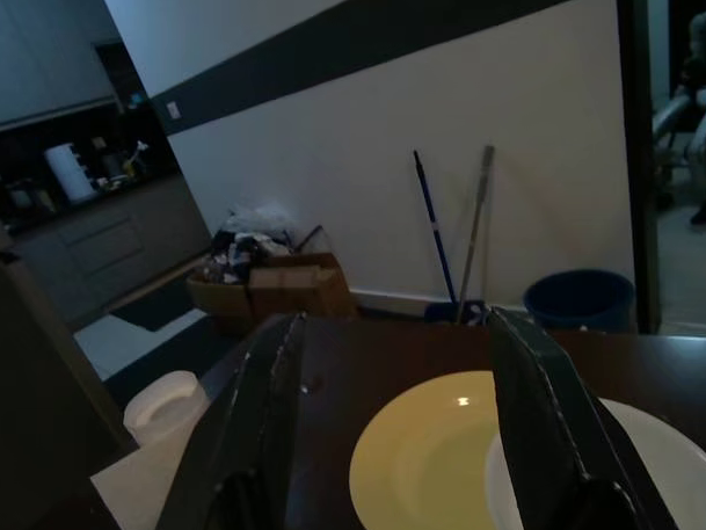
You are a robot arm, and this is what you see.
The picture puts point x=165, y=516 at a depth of 6.8 cm.
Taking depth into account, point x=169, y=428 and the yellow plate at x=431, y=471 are 24.8 cm apart.
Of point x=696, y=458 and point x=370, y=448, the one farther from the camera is point x=370, y=448.
